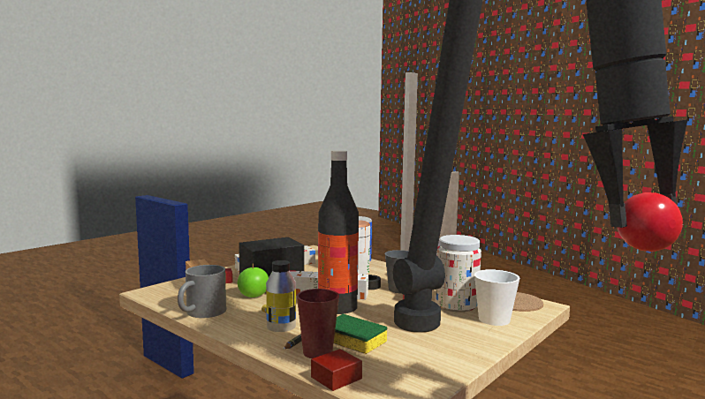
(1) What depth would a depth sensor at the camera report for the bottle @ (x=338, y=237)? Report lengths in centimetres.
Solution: 96.6 cm
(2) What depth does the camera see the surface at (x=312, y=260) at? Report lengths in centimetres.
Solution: 131.6 cm
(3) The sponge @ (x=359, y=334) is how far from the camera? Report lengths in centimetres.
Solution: 83.7 cm
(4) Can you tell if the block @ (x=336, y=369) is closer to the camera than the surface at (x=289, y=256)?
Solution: Yes
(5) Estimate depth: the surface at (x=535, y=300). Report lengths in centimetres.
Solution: 106.3 cm
